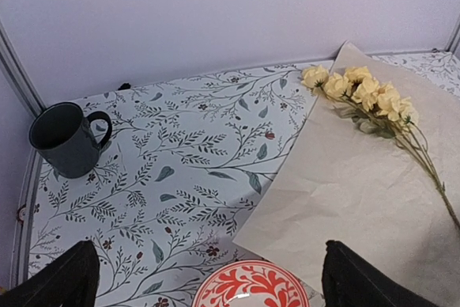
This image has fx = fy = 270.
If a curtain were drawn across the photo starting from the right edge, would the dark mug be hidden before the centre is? no
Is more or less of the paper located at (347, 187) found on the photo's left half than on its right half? less
